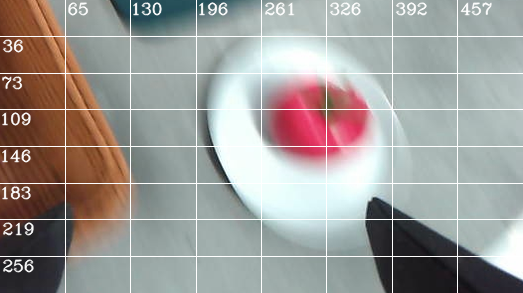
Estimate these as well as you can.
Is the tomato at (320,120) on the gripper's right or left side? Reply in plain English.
Easy: right.
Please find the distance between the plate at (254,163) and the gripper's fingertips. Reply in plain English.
Approximately 26.4 centimetres.
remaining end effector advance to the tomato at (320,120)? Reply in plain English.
About 22.5 centimetres along the axis.
